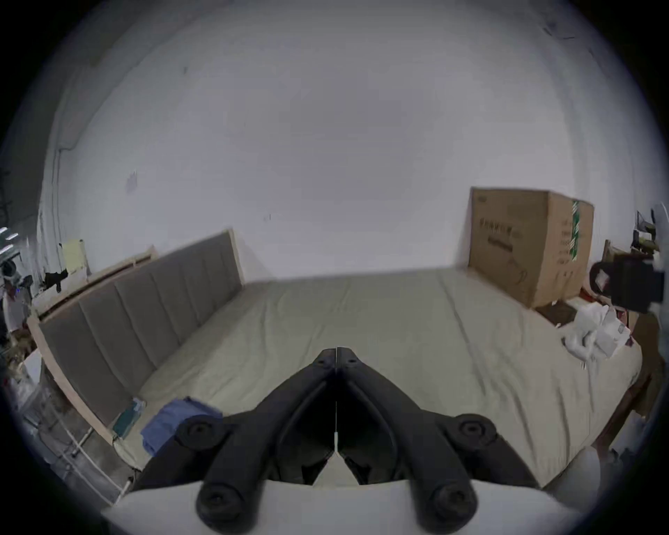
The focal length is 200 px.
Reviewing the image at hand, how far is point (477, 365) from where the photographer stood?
0.408 meters

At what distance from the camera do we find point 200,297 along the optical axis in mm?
791

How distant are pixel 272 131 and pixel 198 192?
63.1 centimetres

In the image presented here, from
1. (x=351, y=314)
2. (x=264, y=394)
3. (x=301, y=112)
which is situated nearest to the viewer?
(x=264, y=394)

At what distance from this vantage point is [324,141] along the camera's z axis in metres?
0.953

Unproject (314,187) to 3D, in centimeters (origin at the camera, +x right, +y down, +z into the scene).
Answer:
(-11.6, -45.3, 104.6)

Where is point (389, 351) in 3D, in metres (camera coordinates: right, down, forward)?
(0.163, 0.249, 0.542)

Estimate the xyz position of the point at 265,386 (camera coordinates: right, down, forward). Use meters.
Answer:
(-0.187, 0.318, 0.452)

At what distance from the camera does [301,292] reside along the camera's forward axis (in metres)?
1.012

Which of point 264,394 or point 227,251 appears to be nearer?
point 264,394

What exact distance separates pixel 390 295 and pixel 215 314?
85.3cm

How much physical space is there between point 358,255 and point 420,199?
49.5cm

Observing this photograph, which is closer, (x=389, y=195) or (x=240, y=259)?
(x=389, y=195)

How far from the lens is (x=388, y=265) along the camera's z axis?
1.172 meters

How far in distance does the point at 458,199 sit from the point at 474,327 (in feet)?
2.676

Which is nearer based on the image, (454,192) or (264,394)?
(264,394)

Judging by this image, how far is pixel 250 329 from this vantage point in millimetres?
718

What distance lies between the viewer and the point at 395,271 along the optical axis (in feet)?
3.744

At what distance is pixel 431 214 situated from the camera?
41.58 inches

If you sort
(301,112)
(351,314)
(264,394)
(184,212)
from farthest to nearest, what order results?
(184,212)
(301,112)
(351,314)
(264,394)

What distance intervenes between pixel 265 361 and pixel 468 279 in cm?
104.7

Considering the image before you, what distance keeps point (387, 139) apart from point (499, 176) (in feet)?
2.620

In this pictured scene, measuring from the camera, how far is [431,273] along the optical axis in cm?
105.2
